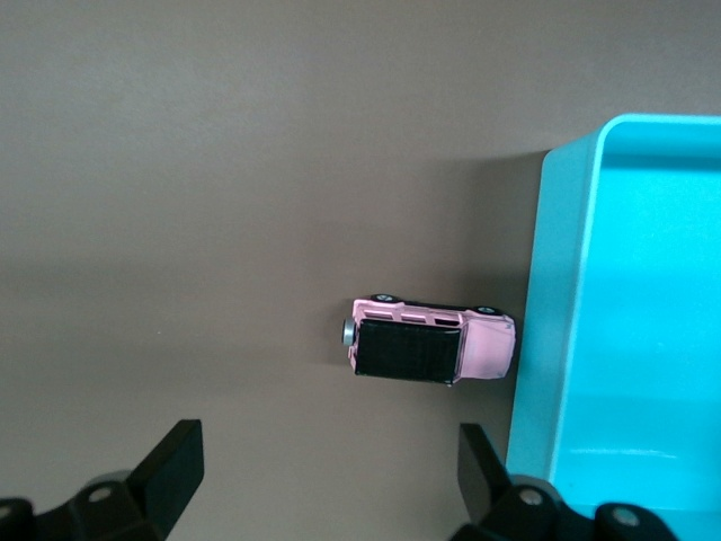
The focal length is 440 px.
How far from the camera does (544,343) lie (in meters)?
0.27

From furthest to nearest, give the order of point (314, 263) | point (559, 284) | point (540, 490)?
1. point (314, 263)
2. point (559, 284)
3. point (540, 490)

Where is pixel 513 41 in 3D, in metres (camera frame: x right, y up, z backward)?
(0.096, 0.149, -0.279)

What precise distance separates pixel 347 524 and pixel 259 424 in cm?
11.2

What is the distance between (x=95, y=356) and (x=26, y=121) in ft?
0.56

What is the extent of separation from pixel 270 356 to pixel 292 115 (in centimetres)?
17.1

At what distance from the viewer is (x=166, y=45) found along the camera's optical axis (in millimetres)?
280

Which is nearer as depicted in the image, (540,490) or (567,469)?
(540,490)

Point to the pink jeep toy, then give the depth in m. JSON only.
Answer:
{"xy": [428, 344], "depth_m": 0.275}

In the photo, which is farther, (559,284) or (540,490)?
(559,284)

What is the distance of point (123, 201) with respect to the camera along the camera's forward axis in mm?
301

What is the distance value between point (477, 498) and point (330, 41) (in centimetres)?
26.9

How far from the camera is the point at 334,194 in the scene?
29.8cm

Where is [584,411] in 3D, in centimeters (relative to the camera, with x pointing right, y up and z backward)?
(17.1, -10.8, -33.5)

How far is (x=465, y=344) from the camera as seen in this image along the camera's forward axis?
28.6cm

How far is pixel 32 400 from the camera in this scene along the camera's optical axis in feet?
1.09

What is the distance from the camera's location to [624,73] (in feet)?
0.93

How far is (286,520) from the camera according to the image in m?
0.35
